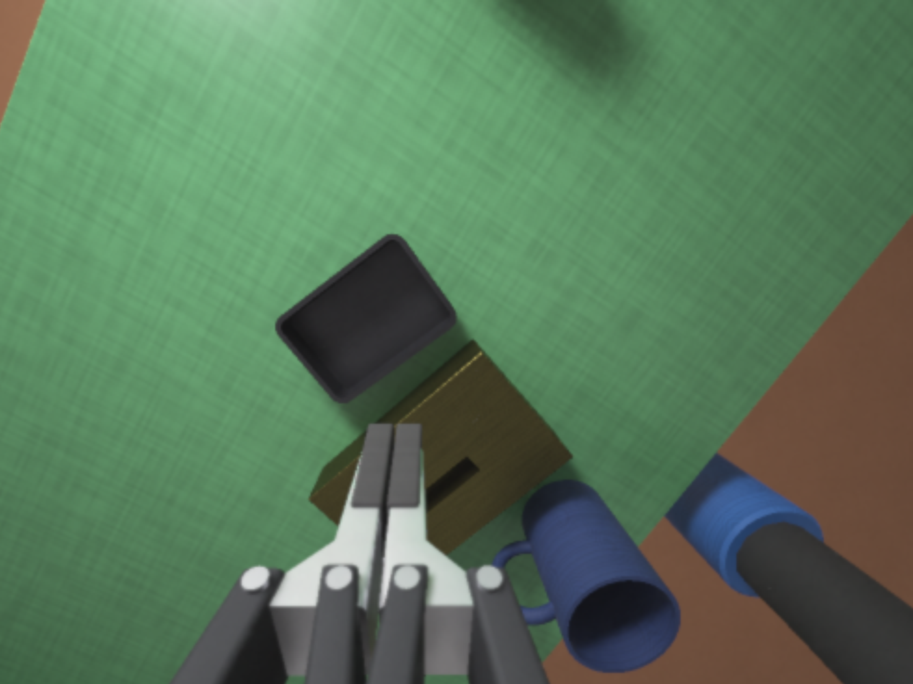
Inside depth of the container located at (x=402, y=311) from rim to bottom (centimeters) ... 2.3
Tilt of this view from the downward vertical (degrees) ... 13
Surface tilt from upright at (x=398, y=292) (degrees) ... 90
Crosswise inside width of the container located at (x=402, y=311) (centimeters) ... 6.7
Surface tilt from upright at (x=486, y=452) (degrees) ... 90
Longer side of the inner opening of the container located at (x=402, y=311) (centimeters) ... 9.9
